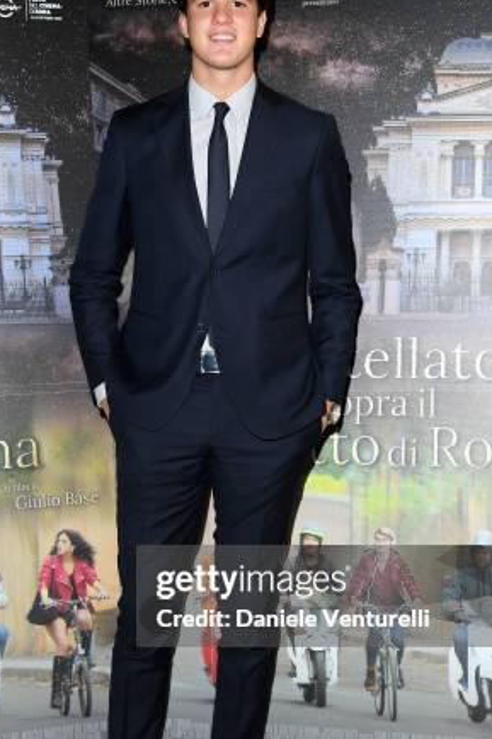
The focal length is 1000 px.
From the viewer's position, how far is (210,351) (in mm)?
2127

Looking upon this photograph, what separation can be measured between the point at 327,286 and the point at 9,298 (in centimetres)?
77

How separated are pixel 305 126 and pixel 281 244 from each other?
0.27 metres

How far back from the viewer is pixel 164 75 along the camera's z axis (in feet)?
8.16

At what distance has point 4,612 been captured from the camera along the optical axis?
2489mm

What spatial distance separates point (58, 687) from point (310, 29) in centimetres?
175

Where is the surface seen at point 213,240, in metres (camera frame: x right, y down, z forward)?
(-0.07, -0.27, 2.15)

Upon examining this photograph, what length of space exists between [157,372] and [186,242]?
0.28m

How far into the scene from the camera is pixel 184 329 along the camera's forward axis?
6.99ft

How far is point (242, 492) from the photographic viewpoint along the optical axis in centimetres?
217

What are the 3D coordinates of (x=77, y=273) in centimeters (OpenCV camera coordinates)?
(-39, -22, 229)

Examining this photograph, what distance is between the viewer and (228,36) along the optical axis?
2.16 m

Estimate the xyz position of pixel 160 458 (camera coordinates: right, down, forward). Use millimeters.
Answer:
(-185, 194, 2150)

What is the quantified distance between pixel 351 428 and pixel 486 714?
0.79m

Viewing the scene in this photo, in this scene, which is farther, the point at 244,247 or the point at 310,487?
the point at 310,487

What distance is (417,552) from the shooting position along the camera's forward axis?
2495mm

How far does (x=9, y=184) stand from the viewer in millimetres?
2398

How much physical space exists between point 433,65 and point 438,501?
104cm

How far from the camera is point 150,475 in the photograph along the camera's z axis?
217cm

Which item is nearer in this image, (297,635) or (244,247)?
(244,247)
